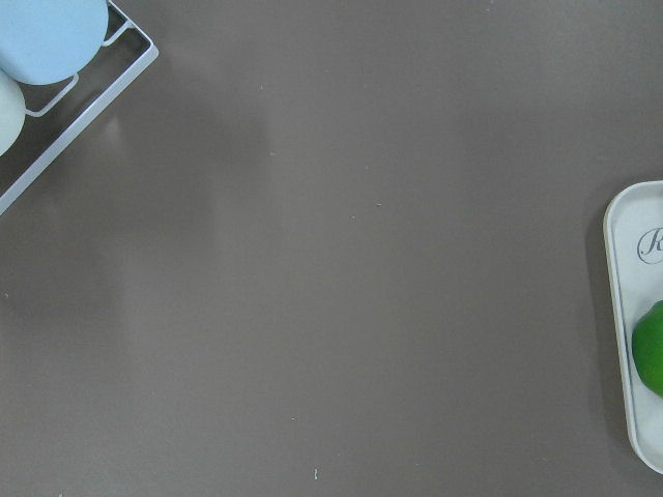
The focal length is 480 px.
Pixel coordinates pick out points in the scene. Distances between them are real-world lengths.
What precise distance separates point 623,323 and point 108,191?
39.8cm

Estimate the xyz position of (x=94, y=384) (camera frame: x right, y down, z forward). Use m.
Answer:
(-0.175, 0.098, 0.354)

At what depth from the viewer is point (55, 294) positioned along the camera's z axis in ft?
1.170

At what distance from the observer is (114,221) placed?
361mm

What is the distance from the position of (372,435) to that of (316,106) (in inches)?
9.96

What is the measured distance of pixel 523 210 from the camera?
373mm

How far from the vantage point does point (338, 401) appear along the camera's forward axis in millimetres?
360

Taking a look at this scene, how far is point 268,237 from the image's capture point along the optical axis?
36.4 centimetres

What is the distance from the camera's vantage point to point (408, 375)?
1.191ft

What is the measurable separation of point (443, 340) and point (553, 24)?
0.264 metres

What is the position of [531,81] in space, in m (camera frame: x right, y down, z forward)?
(0.157, -0.134, 0.378)

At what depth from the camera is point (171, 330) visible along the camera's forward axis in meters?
0.358

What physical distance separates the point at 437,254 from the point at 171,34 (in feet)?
0.868

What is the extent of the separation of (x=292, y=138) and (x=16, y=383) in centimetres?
27.4

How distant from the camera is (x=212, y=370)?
0.358m

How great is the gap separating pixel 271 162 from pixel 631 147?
0.282 meters

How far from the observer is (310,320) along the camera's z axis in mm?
362

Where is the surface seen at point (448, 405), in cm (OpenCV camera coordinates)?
(8.7, 11.6, 36.3)
